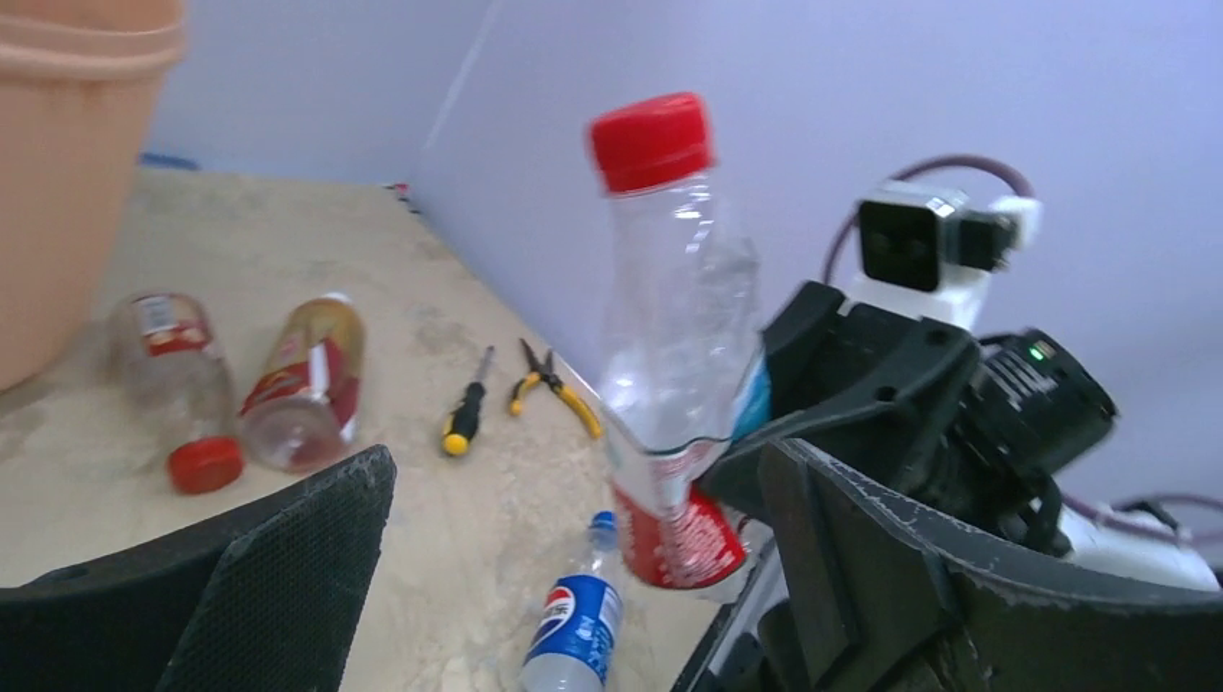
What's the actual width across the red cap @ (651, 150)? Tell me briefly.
Around 2.1 centimeters across.
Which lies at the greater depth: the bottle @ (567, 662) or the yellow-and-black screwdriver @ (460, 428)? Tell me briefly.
the yellow-and-black screwdriver
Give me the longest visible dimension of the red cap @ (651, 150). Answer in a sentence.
I make the red cap @ (651, 150) about 3.0 centimeters.
